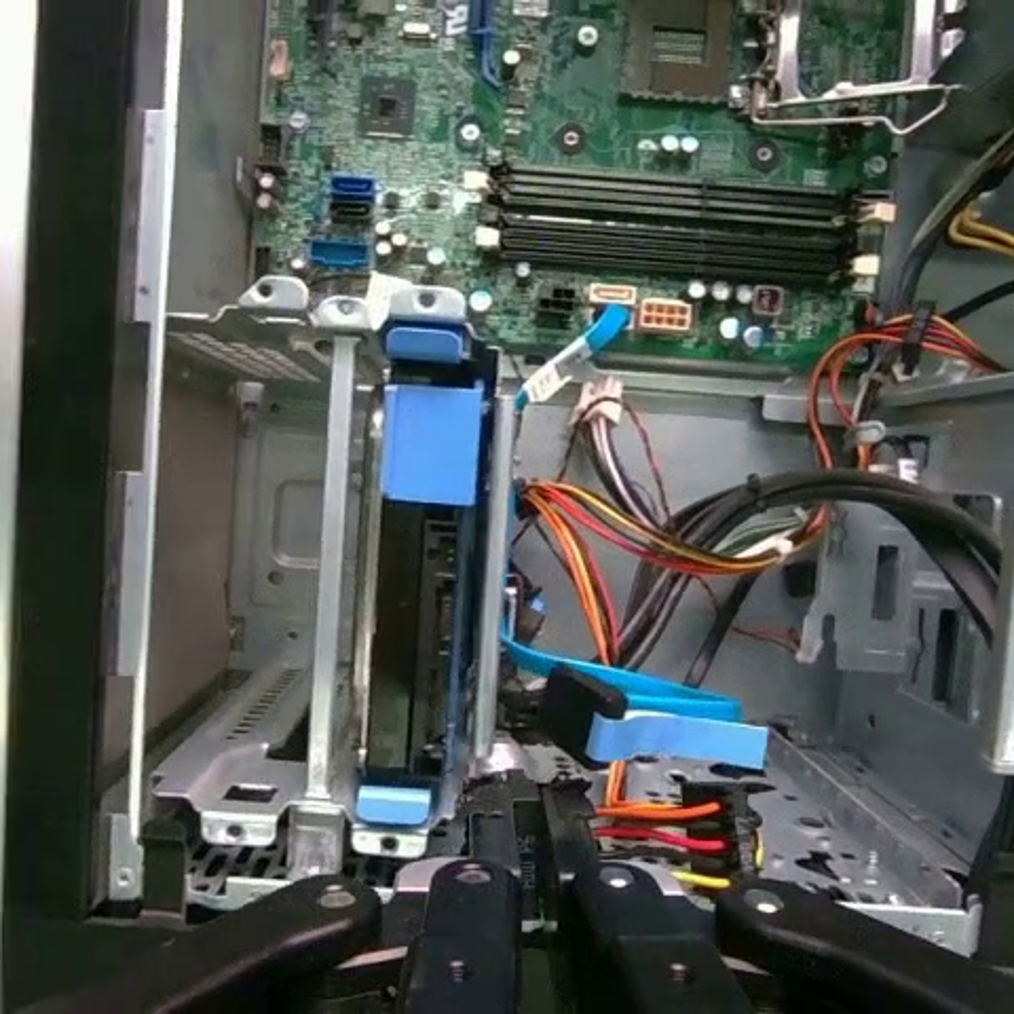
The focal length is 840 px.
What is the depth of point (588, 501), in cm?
28.4
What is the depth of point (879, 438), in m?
0.292
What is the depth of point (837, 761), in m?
0.318
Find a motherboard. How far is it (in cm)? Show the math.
Pixel: (558, 159)
Edges: (252, 174), (890, 185)
Apparent size = √((890 − 252)² + (185 − 174)²) = 638 px
Real size ≈ 24.5 cm
Distance from the camera = focal length × real size ÷ apparent size = 840 × 24.5 ÷ 638 = 32.3 cm
